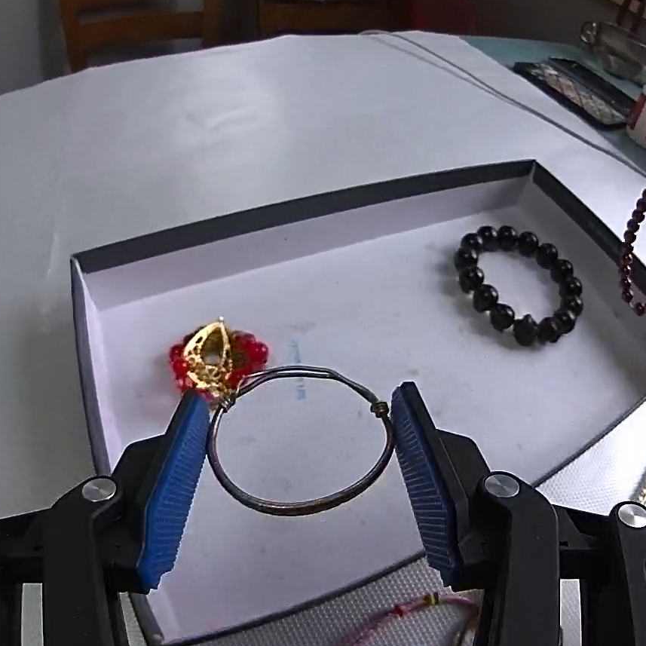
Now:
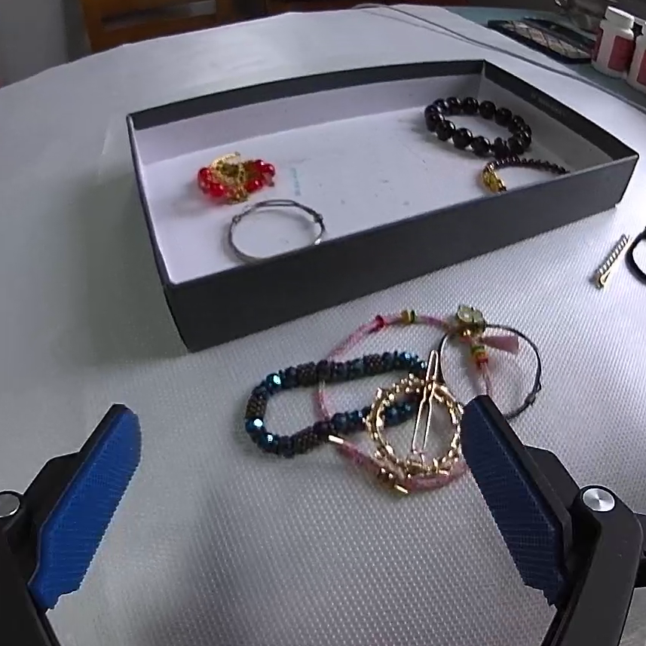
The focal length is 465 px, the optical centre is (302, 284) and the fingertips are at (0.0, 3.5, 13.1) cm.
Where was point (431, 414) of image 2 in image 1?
out of view
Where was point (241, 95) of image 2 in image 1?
[225, 224]
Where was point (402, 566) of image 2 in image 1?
out of view
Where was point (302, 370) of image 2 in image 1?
out of view
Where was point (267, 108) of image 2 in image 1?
[261, 239]
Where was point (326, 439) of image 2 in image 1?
out of view
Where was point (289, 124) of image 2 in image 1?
[290, 254]
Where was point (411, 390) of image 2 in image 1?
out of view
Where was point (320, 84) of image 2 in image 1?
[327, 204]
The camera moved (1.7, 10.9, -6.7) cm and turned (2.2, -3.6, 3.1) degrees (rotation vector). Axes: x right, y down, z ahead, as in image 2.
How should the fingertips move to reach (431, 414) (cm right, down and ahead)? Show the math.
Same point in image 1: out of view, so can't triangulate
Depth ≈ 16.9 cm
Right of the camera ≈ 4.9 cm
Down from the camera ≈ 5.0 cm
Offset = (right, down, depth) - fingertips = (4.9, 5.0, 16.9) - (0.0, 3.5, 13.1) = (4.9, 1.5, 3.8) cm
Between the fingers? no
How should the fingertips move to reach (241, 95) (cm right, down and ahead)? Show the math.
Same point in image 1: (225, 224)
Lens distortion: too large to triangulate
Depth ≈ 29.3 cm
Right of the camera ≈ -4.1 cm
Down from the camera ≈ -12.8 cm
Offset = (right, down, depth) - fingertips = (-4.1, -12.8, 29.3) - (0.0, 3.5, 13.1) = (-4.1, -16.3, 16.2) cm
Between the fingers? no
